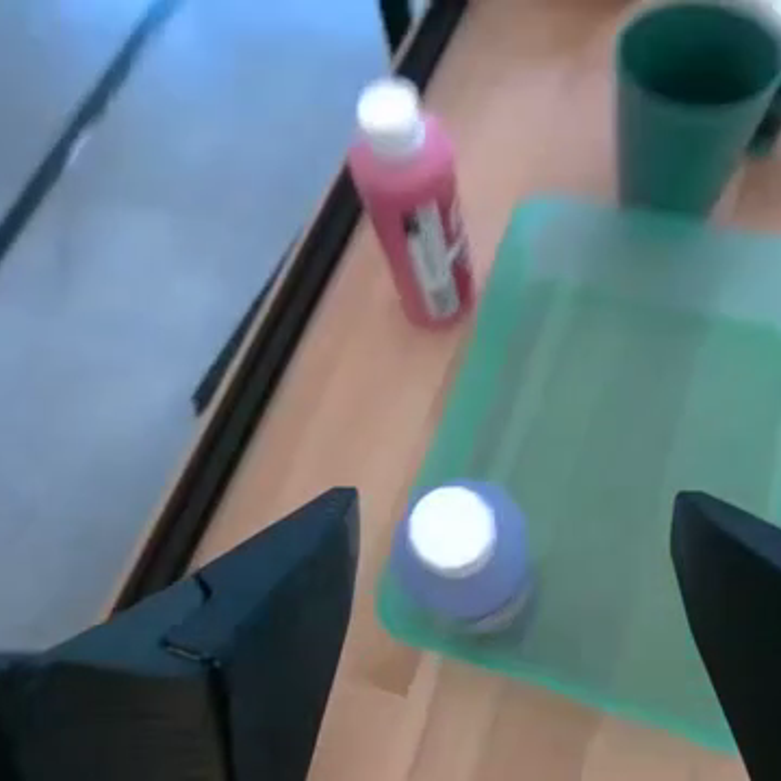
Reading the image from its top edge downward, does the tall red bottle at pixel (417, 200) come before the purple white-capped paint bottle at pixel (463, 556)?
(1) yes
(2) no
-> (1) yes
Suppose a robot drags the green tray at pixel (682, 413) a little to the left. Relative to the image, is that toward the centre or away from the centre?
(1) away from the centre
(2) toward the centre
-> (2) toward the centre
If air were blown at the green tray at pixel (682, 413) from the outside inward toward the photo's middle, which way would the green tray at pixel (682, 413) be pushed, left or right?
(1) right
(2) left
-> (2) left
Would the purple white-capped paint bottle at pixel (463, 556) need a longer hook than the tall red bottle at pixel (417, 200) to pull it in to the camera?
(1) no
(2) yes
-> (1) no
